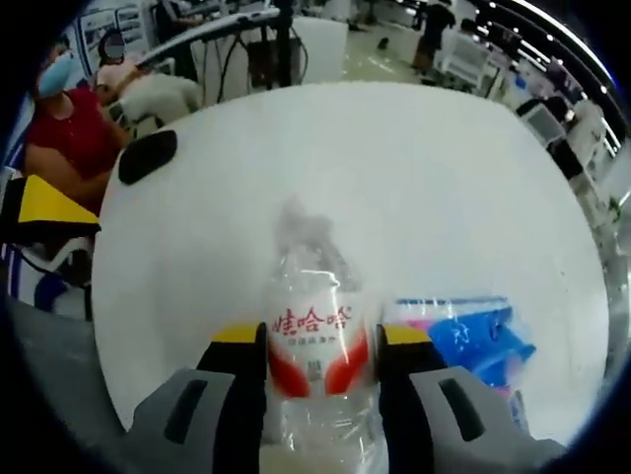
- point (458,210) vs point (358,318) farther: point (458,210)
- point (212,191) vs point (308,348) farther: point (212,191)
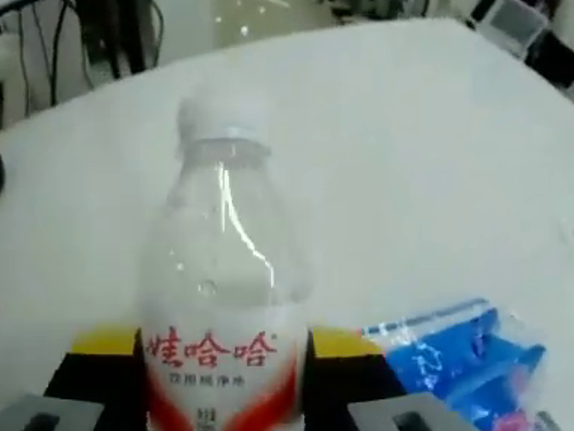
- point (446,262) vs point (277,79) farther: point (277,79)
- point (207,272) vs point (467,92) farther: point (467,92)
